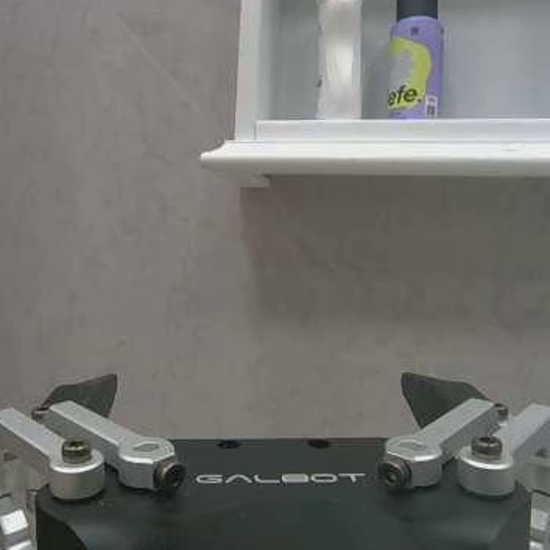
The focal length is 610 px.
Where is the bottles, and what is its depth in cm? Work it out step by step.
Pixel: (341, 38)
Endpoints: (319, 36), (360, 36)
Apparent size = 360 − 319 = 41 px
True size ≈ 3.3 cm
Distance = focal length × true size ÷ apparent size = 610 × 3.3 ÷ 41 = 49.1 cm
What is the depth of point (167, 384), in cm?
60.8
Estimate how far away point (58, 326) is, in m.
0.641
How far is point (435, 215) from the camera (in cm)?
54.8
